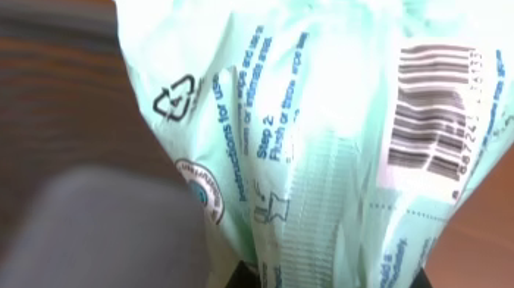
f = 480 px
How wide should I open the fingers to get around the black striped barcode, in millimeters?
11 mm
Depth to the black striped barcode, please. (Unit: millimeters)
70 mm
